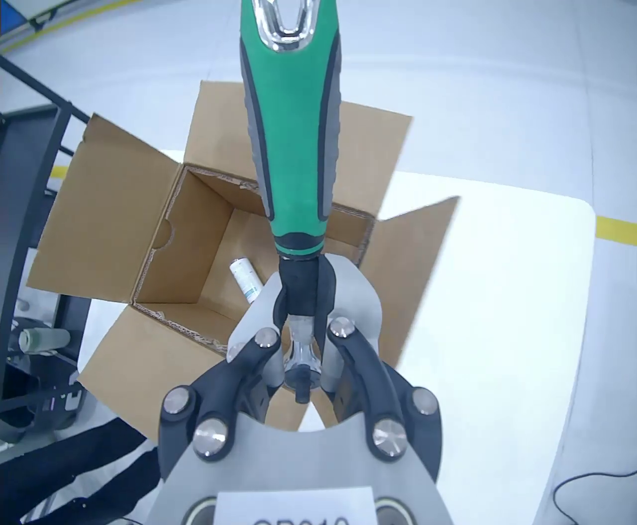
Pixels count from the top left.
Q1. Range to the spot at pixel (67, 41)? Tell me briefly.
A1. 1815 millimetres, roughly.

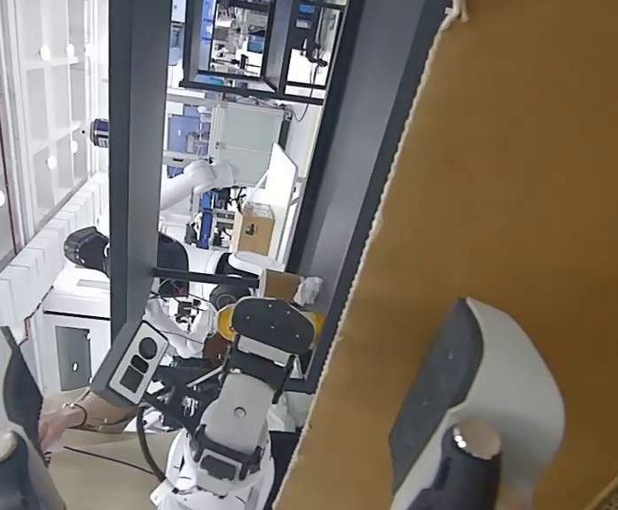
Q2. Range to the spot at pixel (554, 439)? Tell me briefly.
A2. 78 millimetres, roughly.

